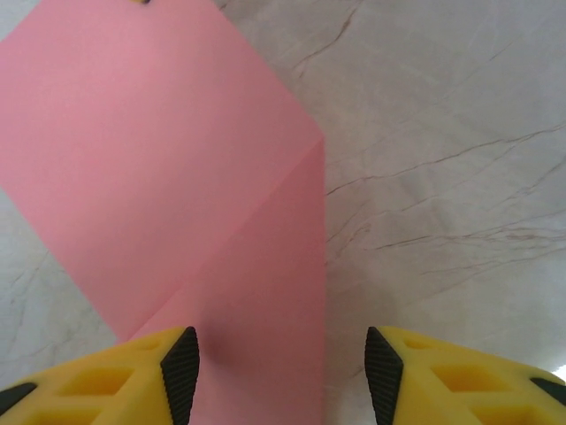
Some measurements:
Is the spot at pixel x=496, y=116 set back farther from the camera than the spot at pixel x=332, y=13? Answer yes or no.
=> No.
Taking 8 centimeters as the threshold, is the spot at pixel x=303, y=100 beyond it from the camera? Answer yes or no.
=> Yes.
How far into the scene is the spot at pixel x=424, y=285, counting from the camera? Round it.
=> Close to 11 centimeters.
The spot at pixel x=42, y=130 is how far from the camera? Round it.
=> Its depth is about 12 centimeters.
